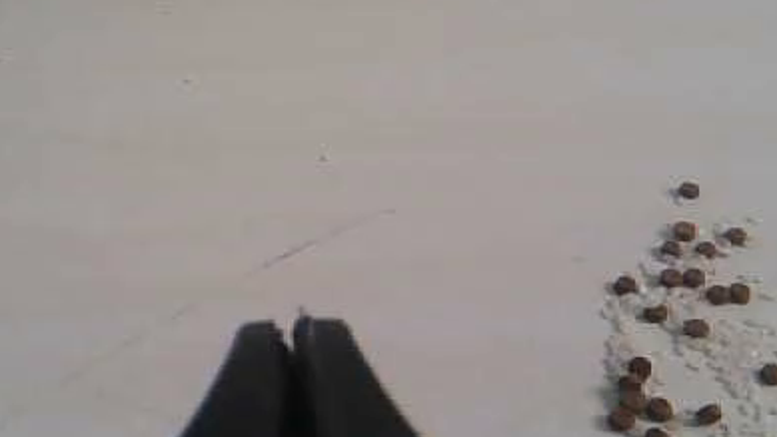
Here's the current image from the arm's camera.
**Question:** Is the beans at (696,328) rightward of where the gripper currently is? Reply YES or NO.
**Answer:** YES

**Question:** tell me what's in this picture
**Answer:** a dark two-fingered gripper points over a pale surface, with small round brown pellets and whitish grains scattered on the right.

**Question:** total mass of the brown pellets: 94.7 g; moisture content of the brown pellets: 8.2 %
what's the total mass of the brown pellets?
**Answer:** 94.7 g

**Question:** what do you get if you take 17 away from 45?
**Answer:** 45 minus 17 is 28.

